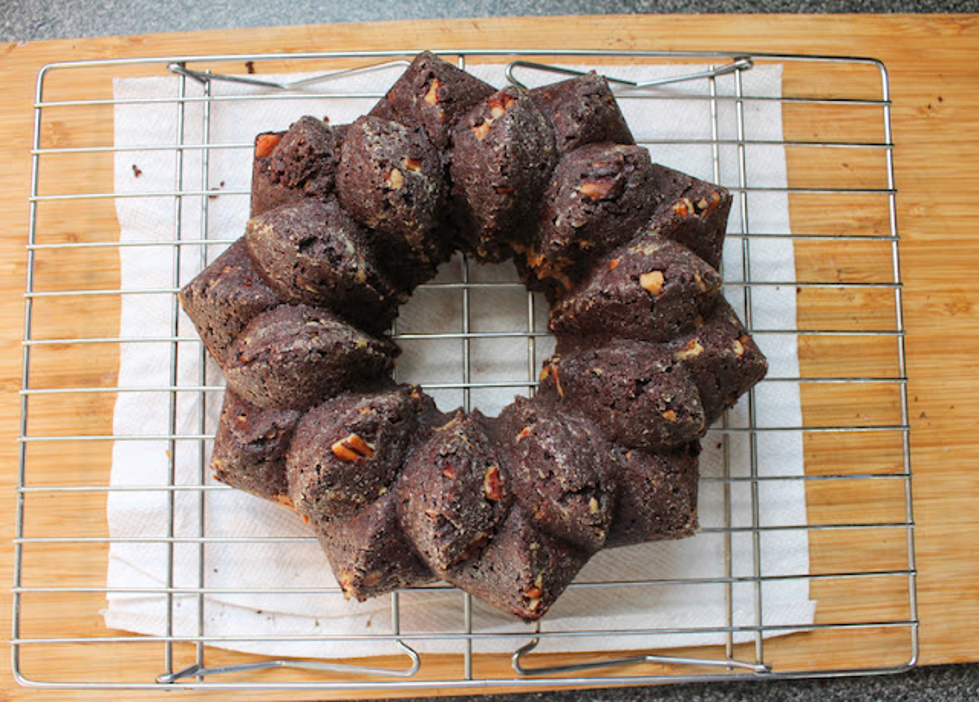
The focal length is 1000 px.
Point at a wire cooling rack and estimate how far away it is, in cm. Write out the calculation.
Pixel: (820, 332)
Opposite edges: (25, 399), (900, 387)
Apparent span = sqrt((900 - 25)^2 + (399 - 387)^2) = 875 px
True span ≈ 39.3 cm
Distance from the camera = focal length * true span / apparent span = 1000 * 39.3 / 875 = 44.9 cm
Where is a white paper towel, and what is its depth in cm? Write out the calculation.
Pixel: (424, 366)
Opposite edges: (124, 378), (797, 433)
Apparent span = sqrt((797 - 124)^2 + (433 - 378)^2) = 675 px
True span ≈ 29.8 cm
Distance from the camera = focal length * true span / apparent span = 1000 * 29.8 / 675 = 44.1 cm
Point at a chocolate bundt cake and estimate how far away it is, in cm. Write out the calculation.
Pixel: (395, 245)
Opposite edges: (184, 309), (762, 360)
Apparent span = sqrt((762 - 184)^2 + (360 - 309)^2) = 580 px
True span ≈ 22.0 cm
Distance from the camera = focal length * true span / apparent span = 1000 * 22.0 / 580 = 37.9 cm
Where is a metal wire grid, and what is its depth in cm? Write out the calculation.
Pixel: (465, 387)
Opposite edges: (25, 412), (906, 399)
Apparent span = sqrt((906 - 25)^2 + (412 - 399)^2) = 881 px
True span ≈ 38.3 cm
Distance from the camera = focal length * true span / apparent span = 1000 * 38.3 / 881 = 43.5 cm
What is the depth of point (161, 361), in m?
0.444
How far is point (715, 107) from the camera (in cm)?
44.8
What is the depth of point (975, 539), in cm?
45.1
